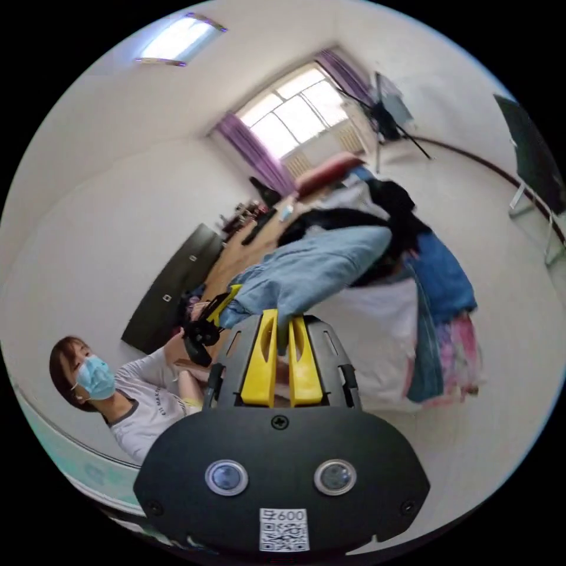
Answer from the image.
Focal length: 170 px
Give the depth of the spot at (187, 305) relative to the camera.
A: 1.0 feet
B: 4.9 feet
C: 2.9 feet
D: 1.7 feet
B: 4.9 feet
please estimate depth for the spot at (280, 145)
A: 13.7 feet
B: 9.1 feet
B: 9.1 feet
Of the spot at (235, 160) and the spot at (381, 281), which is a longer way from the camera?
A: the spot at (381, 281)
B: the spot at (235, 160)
B: the spot at (235, 160)
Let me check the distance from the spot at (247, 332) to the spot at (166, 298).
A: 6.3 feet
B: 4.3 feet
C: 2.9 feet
A: 6.3 feet
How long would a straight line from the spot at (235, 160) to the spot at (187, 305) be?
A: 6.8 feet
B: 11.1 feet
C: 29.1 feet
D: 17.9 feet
B: 11.1 feet
